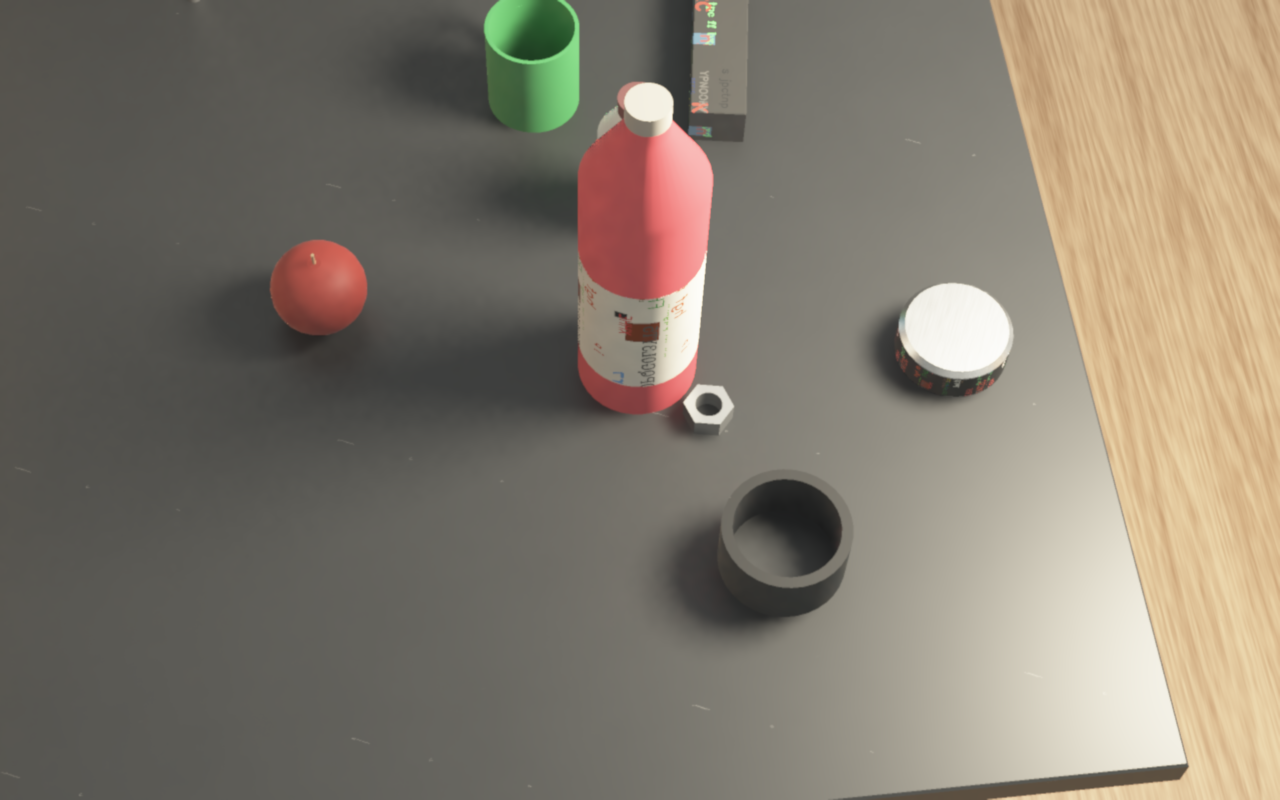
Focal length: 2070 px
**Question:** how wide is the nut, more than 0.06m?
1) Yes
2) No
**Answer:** 2) No

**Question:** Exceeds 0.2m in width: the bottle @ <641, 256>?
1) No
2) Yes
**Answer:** 1) No

